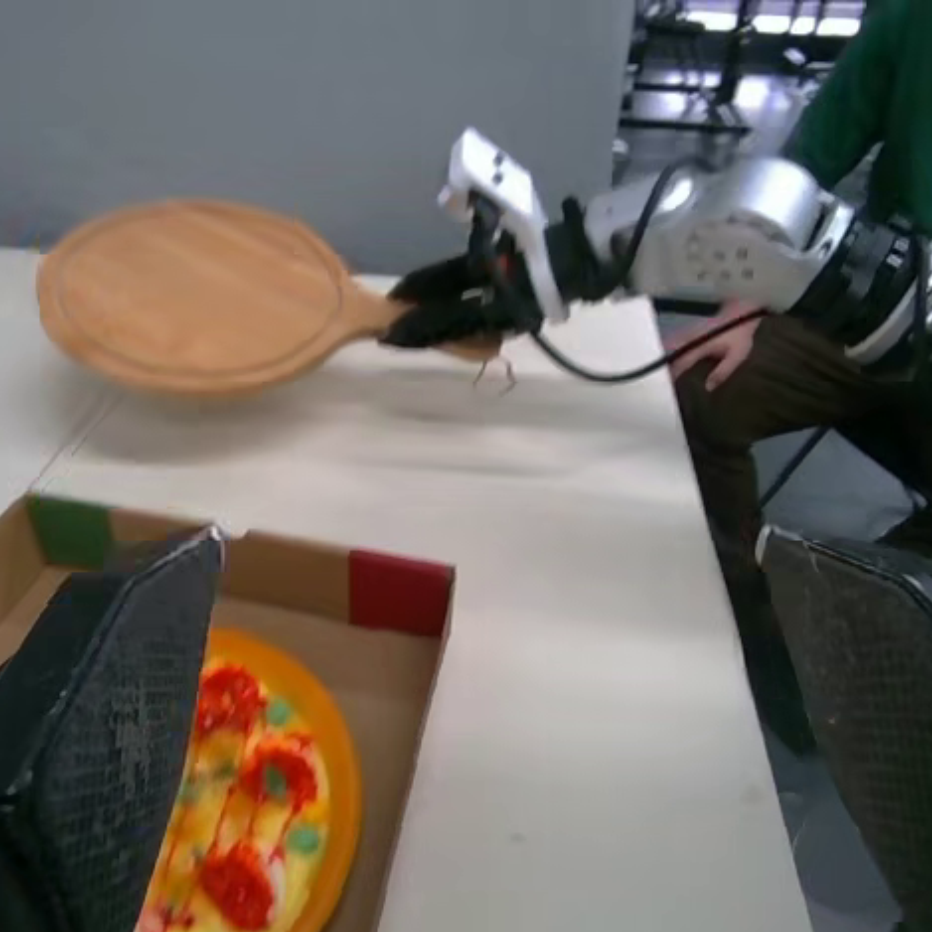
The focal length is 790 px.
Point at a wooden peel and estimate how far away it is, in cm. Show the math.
Pixel: (189, 297)
Endpoints: (40, 298), (386, 298)
Apparent span = 386 − 40 = 346 px
Actual span ≈ 20.5 cm
Distance = focal length × actual span ÷ apparent span = 790 × 20.5 ÷ 346 = 46.8 cm
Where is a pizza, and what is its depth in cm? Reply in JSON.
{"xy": [265, 823], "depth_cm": 27.8}
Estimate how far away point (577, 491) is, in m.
0.464
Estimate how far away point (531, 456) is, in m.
0.488
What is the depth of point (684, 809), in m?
0.312
